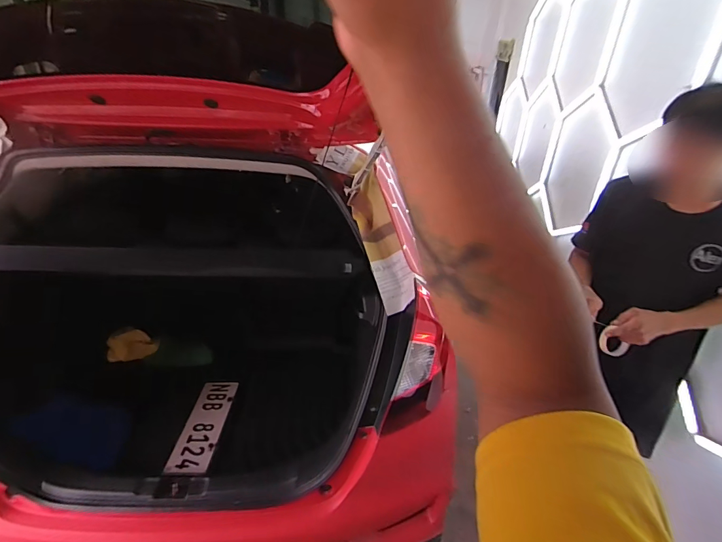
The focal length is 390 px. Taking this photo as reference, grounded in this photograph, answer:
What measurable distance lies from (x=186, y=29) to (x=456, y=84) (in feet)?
3.14

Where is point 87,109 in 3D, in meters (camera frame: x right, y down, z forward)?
(-0.663, -0.392, 0.957)

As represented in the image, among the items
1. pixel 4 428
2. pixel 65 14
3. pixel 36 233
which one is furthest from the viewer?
pixel 36 233

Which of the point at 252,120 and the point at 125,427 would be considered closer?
the point at 252,120

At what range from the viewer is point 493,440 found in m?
0.26

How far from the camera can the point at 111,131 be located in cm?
101.1

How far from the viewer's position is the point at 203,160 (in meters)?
1.09

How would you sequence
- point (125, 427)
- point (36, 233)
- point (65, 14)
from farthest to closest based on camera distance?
point (125, 427) > point (36, 233) > point (65, 14)

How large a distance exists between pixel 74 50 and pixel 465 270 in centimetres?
111.9

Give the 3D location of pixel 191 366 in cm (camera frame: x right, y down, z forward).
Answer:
(-73.6, 41.4, 171.7)

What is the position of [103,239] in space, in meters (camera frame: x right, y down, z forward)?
(-0.918, -0.111, 1.406)

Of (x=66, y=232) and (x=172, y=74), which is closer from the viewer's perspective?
(x=172, y=74)

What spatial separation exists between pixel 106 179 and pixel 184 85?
605mm

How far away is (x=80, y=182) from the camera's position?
1322 millimetres

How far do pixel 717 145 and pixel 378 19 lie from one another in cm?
111.3

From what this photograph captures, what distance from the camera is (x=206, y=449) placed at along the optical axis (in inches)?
50.85

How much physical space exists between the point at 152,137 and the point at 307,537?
1245 millimetres

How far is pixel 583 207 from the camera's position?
243.9cm

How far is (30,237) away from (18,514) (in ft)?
2.76

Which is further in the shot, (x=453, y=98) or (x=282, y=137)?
(x=282, y=137)

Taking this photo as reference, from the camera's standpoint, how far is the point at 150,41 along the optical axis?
912 mm

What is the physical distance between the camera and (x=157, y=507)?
1.08m

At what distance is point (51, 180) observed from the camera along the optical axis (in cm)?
129.5
